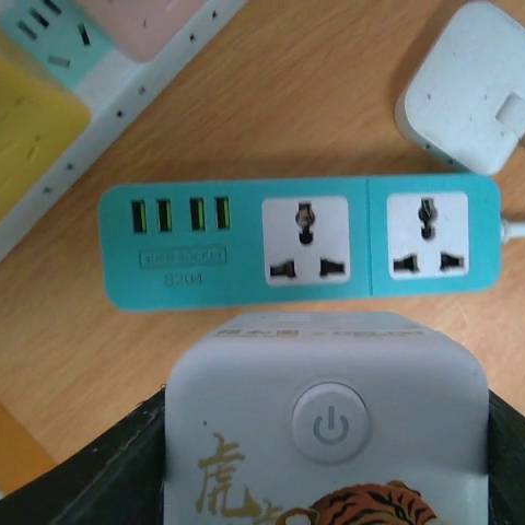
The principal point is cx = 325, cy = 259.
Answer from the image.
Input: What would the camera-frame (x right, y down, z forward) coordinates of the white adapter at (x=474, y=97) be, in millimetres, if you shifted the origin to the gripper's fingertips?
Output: (64, -104, 89)
